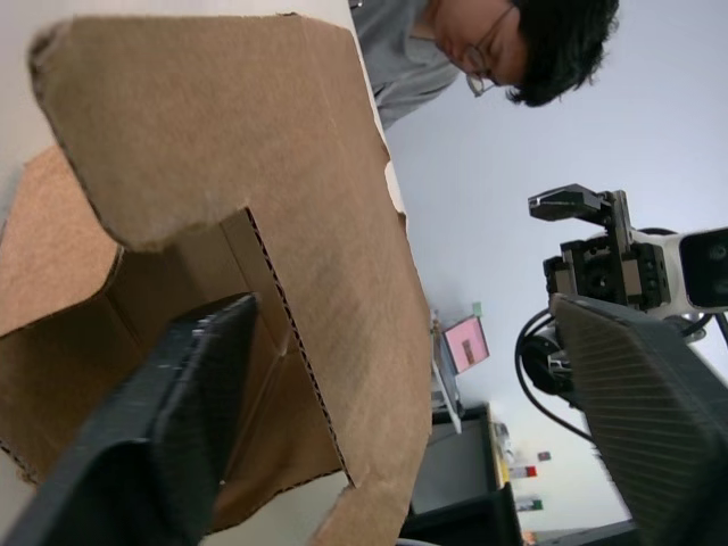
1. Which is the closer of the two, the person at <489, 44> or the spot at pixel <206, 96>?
The closer one is the spot at pixel <206, 96>.
